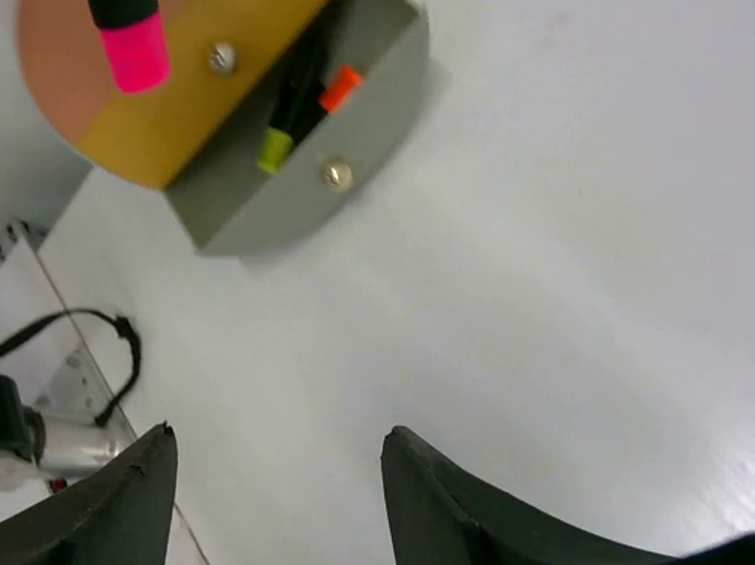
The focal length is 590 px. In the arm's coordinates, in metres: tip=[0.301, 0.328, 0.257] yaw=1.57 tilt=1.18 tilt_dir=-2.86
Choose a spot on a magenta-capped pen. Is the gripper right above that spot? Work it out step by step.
Magenta-capped pen: at (124, 12)
Going straight down, the gripper lands at: (522, 469)
Error right in the image ~ -0.077 m
Error up in the image ~ 0.174 m
Image right, in the arm's axes = (cos(yaw), sin(yaw)) = (cos(1.57), sin(1.57)) = (0.001, 1.000)
Image up, in the arm's axes = (-sin(yaw), cos(yaw)) = (-1.000, 0.001)
Move = error right * image right + error up * image up = -0.077 * (0.001, 1.000) + 0.174 * (-1.000, 0.001) = (-0.174, -0.077) m
Target = tip + move = (0.301, 0.328) + (-0.174, -0.077) = (0.127, 0.251) m
Length of the move = sqrt((-0.174)**2 + (-0.077)**2) = 0.190 m
Lined up (within 0.02 m)? 0.190 >= 0.02, so no
